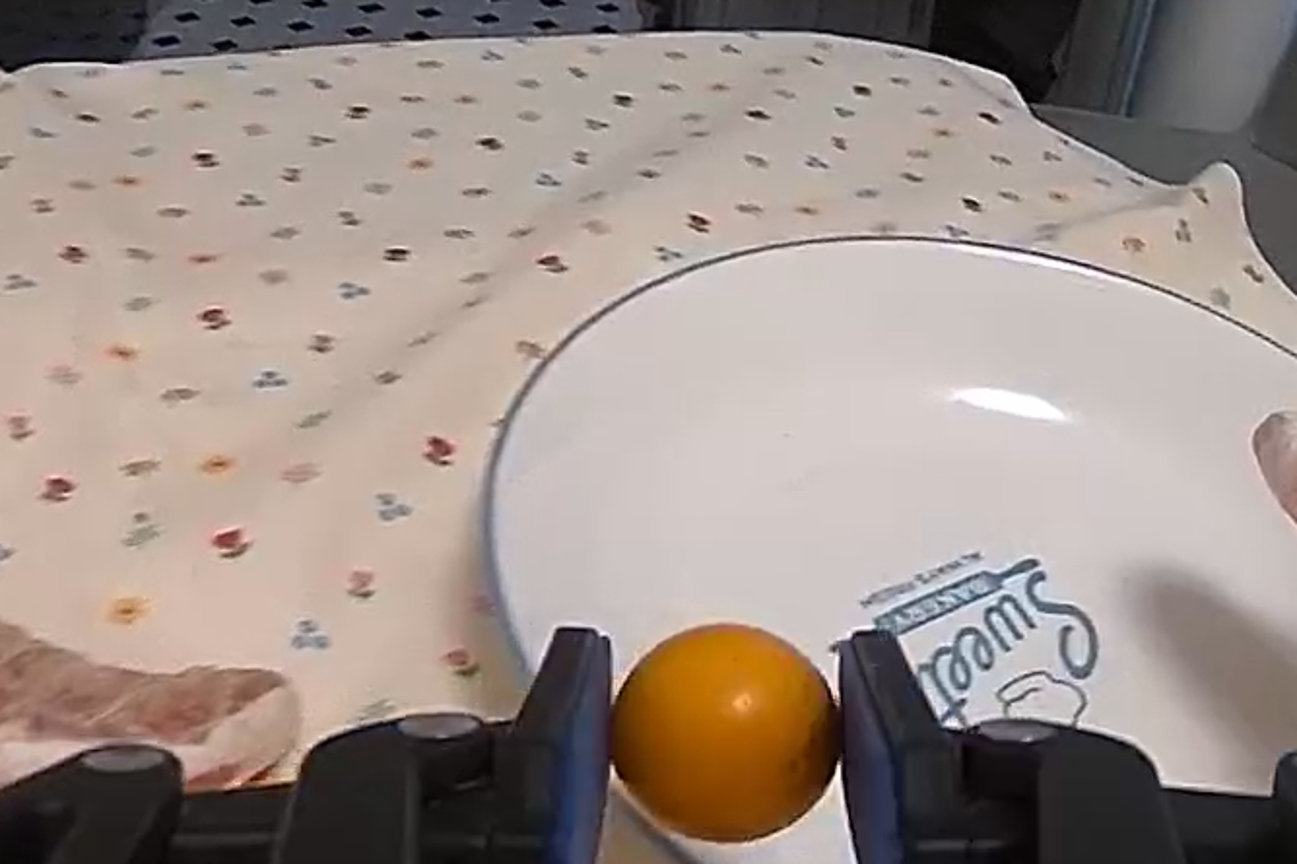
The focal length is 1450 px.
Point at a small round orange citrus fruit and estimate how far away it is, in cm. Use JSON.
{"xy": [721, 738], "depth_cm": 13.6}
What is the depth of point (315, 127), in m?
0.437
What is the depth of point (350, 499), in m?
0.296
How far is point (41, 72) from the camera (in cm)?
44.1
